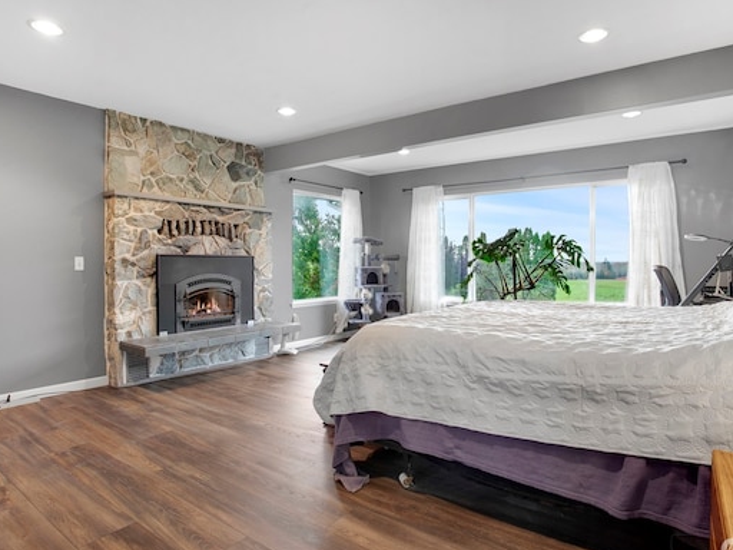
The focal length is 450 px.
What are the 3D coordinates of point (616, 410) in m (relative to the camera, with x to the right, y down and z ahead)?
(0.92, 0.50, 1.65)

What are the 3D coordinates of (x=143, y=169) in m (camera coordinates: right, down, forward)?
(-2.18, -1.04, 4.40)

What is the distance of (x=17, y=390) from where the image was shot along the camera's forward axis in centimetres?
367

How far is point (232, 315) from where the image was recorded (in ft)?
16.8

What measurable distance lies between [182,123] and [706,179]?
18.1 feet

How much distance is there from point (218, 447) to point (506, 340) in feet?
6.00

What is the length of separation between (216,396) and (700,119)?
5.22 m

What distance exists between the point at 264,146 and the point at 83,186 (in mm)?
2062

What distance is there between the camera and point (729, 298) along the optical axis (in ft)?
12.1

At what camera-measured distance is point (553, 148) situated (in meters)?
5.47

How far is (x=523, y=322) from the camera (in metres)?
2.53

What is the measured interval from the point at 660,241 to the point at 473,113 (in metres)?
2.80

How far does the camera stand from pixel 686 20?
97.8 inches

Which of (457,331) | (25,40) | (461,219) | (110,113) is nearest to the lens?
(457,331)

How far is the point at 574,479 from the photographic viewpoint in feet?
5.82

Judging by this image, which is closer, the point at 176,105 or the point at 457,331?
the point at 457,331

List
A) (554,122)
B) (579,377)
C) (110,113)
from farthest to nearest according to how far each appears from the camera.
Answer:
(110,113) → (554,122) → (579,377)

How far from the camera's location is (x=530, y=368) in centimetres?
185

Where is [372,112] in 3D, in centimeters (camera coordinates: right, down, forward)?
(6, -149, 408)

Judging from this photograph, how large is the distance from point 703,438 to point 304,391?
2.97 m

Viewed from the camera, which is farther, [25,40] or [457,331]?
[25,40]

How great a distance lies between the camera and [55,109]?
3.83 metres

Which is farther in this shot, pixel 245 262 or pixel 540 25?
pixel 245 262
